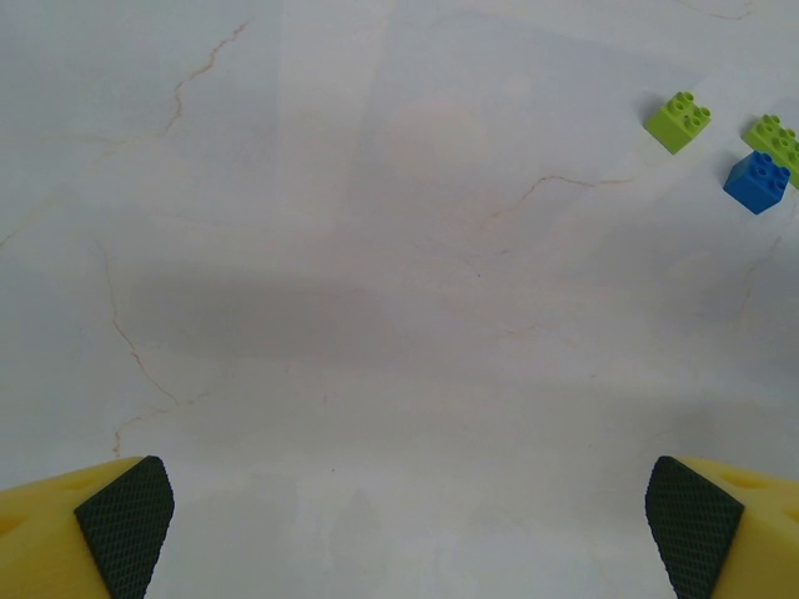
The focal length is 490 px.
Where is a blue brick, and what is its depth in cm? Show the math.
Pixel: (758, 184)
Edge pixels: (741, 204), (773, 161)
Apparent size = √((773 − 741)² + (204 − 161)²) = 54 px
True size ≈ 3.7 cm
Distance from the camera = focal length × true size ÷ apparent size = 490 × 3.7 ÷ 54 = 33.6 cm
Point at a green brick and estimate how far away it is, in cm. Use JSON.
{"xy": [677, 121], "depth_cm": 34.2}
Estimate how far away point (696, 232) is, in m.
0.331
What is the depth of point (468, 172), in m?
0.299
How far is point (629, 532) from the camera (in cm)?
24.0
